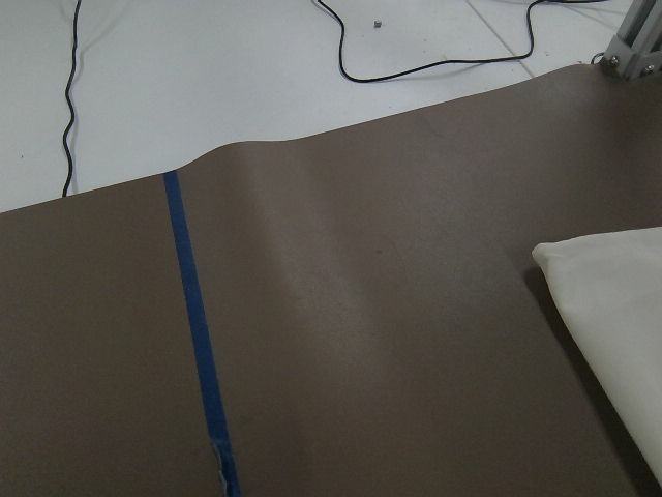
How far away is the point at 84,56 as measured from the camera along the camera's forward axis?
61.1 centimetres

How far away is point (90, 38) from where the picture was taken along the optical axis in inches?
24.86

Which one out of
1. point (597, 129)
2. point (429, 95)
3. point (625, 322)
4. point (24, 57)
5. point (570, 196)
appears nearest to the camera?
point (625, 322)

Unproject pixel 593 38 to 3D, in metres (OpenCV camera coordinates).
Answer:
(0.330, -0.268, 0.604)

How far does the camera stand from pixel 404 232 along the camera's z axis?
0.32 metres

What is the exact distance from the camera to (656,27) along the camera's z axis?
1.162 ft

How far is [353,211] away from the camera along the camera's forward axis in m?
0.33

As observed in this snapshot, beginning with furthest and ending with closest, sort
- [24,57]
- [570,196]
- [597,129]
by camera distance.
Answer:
[24,57] > [597,129] > [570,196]

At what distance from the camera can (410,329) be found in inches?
11.13

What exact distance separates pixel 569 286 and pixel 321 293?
151mm

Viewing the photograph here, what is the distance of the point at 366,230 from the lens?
323mm

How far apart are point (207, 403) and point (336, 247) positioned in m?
0.12

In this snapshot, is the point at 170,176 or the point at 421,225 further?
the point at 170,176

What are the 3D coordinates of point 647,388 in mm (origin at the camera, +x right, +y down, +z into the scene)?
(169, 74, 257)

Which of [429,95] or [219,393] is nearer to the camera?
[219,393]

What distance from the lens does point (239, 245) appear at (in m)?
0.32

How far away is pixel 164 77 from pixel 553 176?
0.46 m

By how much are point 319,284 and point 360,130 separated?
5.45 inches

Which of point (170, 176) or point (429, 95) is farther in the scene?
point (429, 95)

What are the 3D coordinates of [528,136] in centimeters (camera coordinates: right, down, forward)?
(15.0, -8.8, 36.6)

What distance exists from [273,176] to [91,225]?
130 millimetres

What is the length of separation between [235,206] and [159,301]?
0.08 m

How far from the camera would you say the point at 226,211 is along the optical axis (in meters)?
0.33
